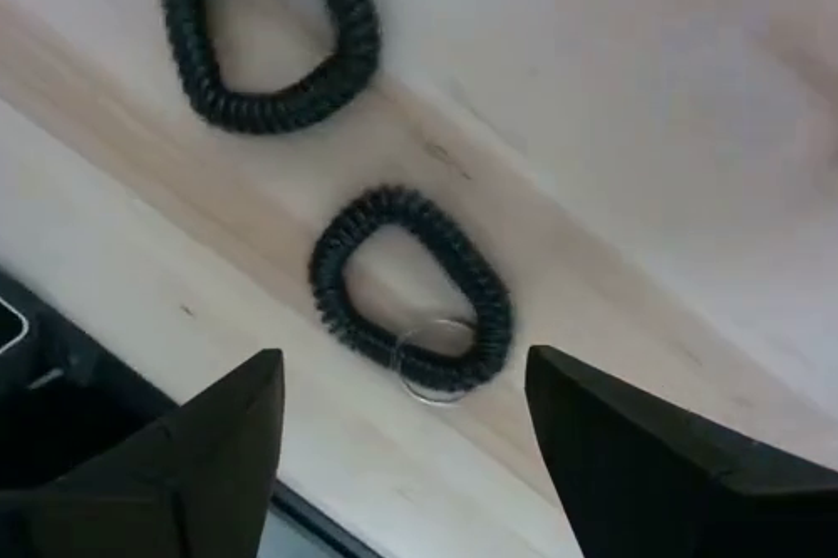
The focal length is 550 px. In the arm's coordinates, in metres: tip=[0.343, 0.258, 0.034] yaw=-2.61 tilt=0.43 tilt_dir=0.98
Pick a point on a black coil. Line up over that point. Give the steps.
Black coil: at (391, 205)
Spot straight below the gripper: (458, 297)
Error right in the image: about -0.018 m
Error up in the image: about 0.023 m
Image right, in the arm's axes = (cos(yaw), sin(yaw)) = (cos(-2.61), sin(-2.61)) = (-0.862, -0.507)
Image up, in the arm's axes = (-sin(yaw), cos(yaw)) = (0.507, -0.862)
Move = error right * image right + error up * image up = -0.018 * (-0.862, -0.507) + 0.023 * (0.507, -0.862) = (0.027, -0.011) m
New position = tip + move = (0.343, 0.258) + (0.027, -0.011) = (0.370, 0.247) m
Length of the move = sqrt(0.027^2 + (-0.011)^2) = 0.029 m
Lined up before the move (within 0.02 m)? 0.029 >= 0.02, so no
